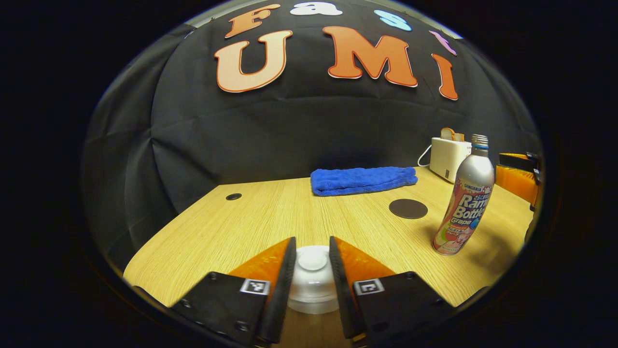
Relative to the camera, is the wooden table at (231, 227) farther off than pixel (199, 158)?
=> nope
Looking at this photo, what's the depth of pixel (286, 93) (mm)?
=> roughly 462 millimetres
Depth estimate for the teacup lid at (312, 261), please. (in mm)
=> roughly 106 millimetres
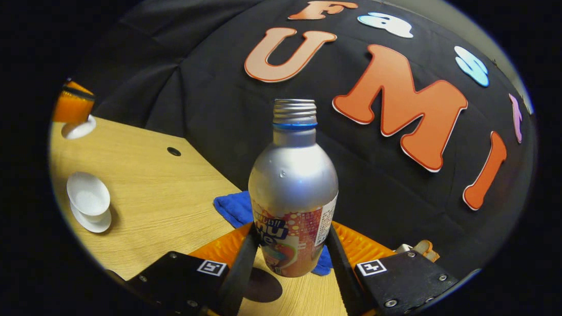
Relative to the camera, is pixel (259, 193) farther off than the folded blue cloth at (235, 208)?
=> nope
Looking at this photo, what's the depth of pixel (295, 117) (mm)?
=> roughly 90 millimetres
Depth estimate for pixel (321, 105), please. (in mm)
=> roughly 405 millimetres
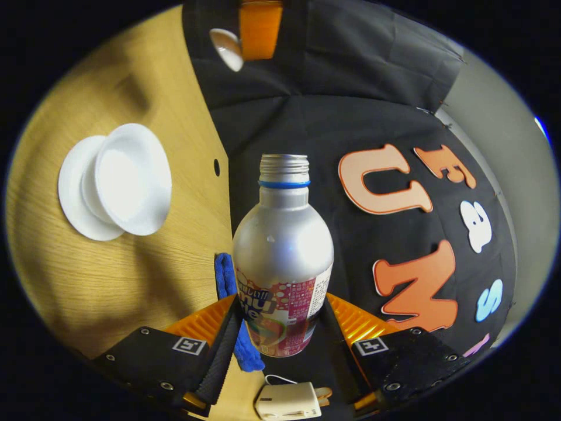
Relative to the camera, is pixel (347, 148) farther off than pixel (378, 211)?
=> yep
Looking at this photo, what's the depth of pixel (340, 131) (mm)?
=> roughly 632 millimetres
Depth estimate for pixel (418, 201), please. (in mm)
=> roughly 484 millimetres
